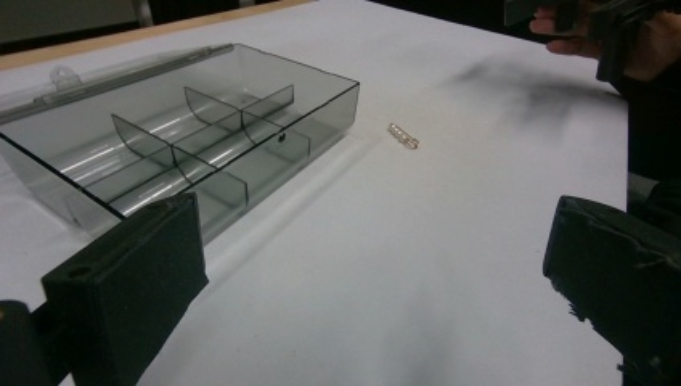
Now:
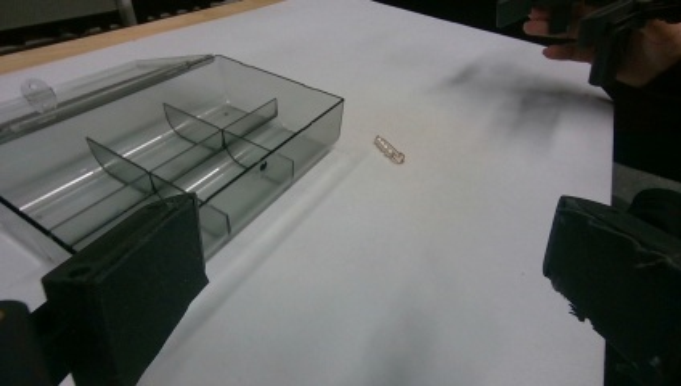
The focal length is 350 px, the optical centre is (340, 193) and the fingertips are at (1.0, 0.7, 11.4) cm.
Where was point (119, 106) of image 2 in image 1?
[143, 87]
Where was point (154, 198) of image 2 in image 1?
[174, 172]
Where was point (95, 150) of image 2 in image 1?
[119, 126]
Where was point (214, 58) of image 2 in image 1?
[233, 47]
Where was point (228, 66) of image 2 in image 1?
[247, 55]
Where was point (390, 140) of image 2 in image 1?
[404, 127]
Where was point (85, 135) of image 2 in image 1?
[111, 112]
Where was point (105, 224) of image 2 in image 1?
[128, 191]
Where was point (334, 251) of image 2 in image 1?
[349, 226]
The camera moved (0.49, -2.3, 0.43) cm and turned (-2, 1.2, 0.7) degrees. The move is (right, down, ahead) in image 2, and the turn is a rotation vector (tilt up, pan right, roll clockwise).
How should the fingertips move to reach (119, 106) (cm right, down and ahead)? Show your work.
Same point in image 1: (143, 87)
Lens distortion: small
With the camera's turn undone = (143, 87) rotated by (2, -1.2, -0.7) degrees = (130, 75)
Parallax in y = 75 - 106 = -31 px
Pixels from centre = 75 - 193 = -118 px
Depth = (focal length × move down - pixels from centre × move ahead) / parallax = (350 × (-2.3) - (-118) × 0.43) / (-31) = (-805 - (-50.74)) / (-31) = -754.26 / (-31) = 24.3 cm
Right of the camera ≈ -15.5 cm
Down from the camera ≈ -6.1 cm
Offset = (right, down, depth) - fingertips = (-15.5, -6.1, 24.3) - (1.0, 0.7, 11.4) = (-16.5, -6.8, 12.9) cm
Between the fingers? no
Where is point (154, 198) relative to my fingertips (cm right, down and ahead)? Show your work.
Same point in image 1: (174, 172)
Lens distortion: small
With the camera's turn undone = (174, 172) rotated by (2, -1.2, -0.7) degrees = (164, 162)
Parallax in y = 162 - 198 = -36 px
Pixels from centre = 162 - 193 = -31 px
Depth = (focal length × move down - pixels from centre × move ahead) / parallax = (350 × (-2.3) - (-31) × 0.43) / (-36) = (-805 - (-13.33)) / (-36) = -791.67 / (-36) = 22.0 cm
Right of the camera = (x - centre x) × depth / focal length = (154 - 340) × 22.0 / 350 = -11.7 cm
Down from the camera = (y - centre y) × depth / focal length = (198 - 193) × 22.0 / 350 = 0.3 cm
Offset = (right, down, depth) - fingertips = (-11.7, 0.3, 22.0) - (1.0, 0.7, 11.4) = (-12.7, -0.4, 10.6) cm
Between the fingers? no
